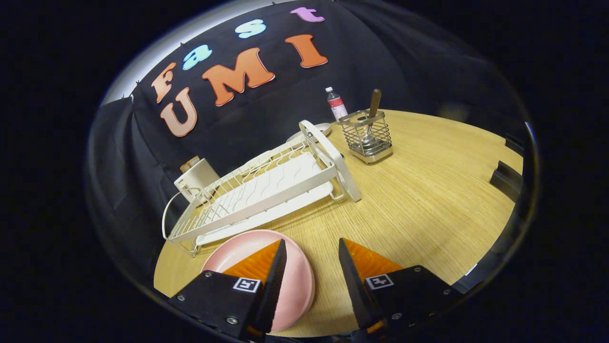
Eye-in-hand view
Seen from the camera, of the pink plate at (296, 279) and the counter at (428, 190) the further one is the counter.
The spoon at (372, 114) lies at roughly 0.235 meters from the camera.
Straight-line distance, the empty dish rack at (266, 188) to the spoon at (372, 114): 0.305 meters.
